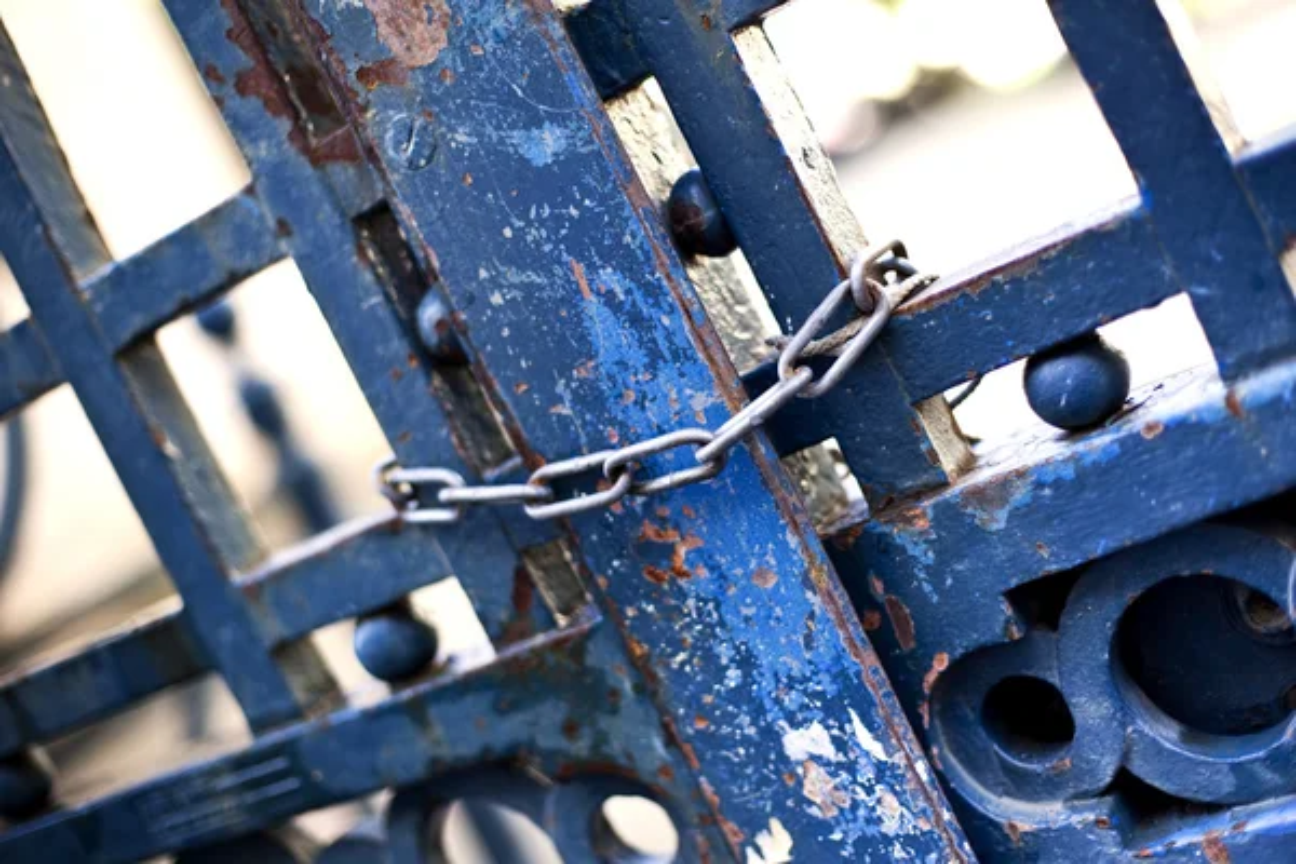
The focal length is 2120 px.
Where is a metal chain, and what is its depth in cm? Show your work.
Pixel: (709, 446)
Edge pixels: (402, 519), (934, 281)
Size in the image = sqrt((934 - 402)**2 + (519 - 281)**2) = 583 px
True size ~ 18.5 cm
Distance from the camera = focal length * true size / size in the image = 2120 * 18.5 / 583 = 67.3 cm
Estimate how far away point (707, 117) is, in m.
0.684
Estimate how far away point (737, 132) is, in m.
0.681
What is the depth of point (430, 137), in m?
0.686
